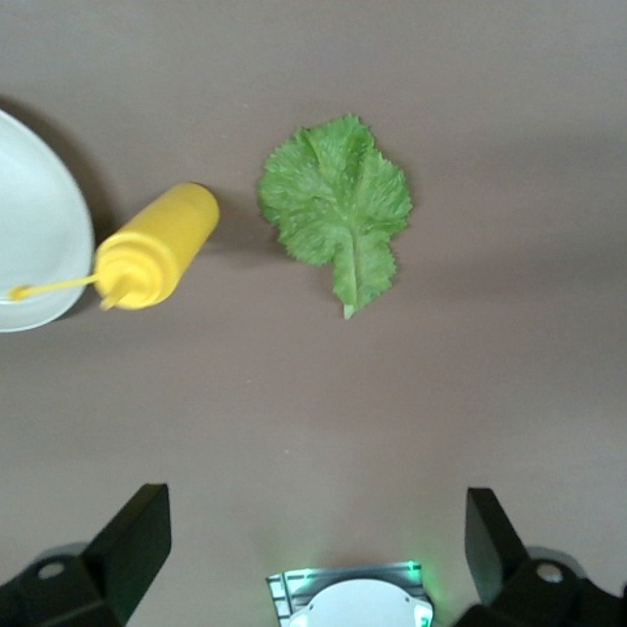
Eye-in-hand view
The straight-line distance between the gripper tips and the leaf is 0.287 metres.
